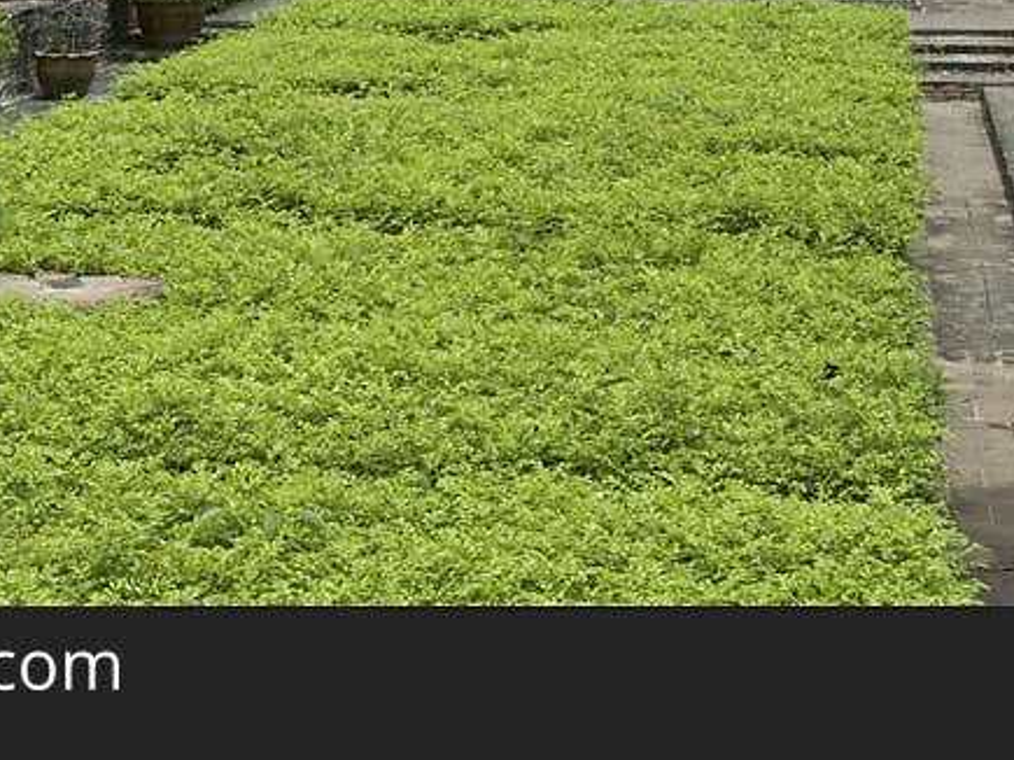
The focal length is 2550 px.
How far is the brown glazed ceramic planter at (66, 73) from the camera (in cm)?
1471.9
